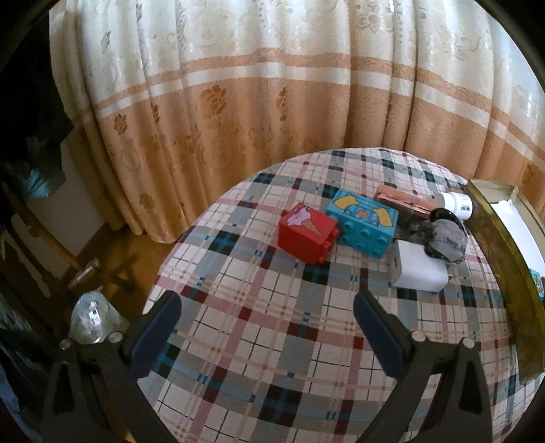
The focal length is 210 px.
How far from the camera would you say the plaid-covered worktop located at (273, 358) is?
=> Depth: 115 millimeters.
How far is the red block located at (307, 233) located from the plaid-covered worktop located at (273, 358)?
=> Somewhere around 91 millimeters.
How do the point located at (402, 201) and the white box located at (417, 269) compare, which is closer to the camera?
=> The white box is in front.
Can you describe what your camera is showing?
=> My black gripper fingers are over a table with a striped plaid cloth, where a few small objects, including red, blue and white blocks, sit near an open box, with a pale patterned curtain behind.
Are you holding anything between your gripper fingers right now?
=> No, nothing is held.
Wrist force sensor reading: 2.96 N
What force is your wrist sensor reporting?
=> My wrist force sensor reads 2.96 N.
